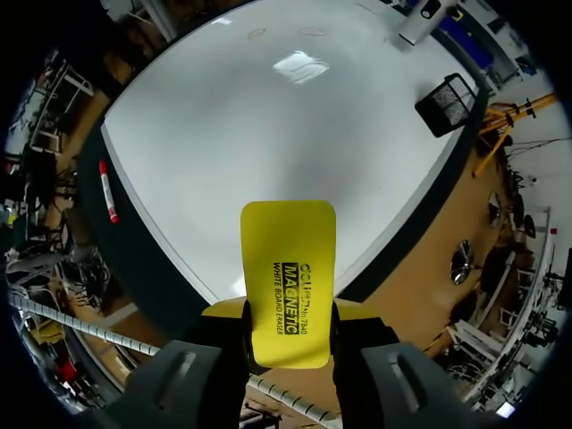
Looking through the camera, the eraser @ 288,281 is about 0.088 metres away.
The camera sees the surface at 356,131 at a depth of 0.233 metres.
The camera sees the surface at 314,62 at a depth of 0.230 metres.
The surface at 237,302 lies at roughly 0.095 metres from the camera.
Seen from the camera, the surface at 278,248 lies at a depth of 0.088 metres.
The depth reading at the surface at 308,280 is 0.087 metres.
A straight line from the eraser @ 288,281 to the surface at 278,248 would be 0.017 metres long.
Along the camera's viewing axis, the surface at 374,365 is 0.046 metres out.
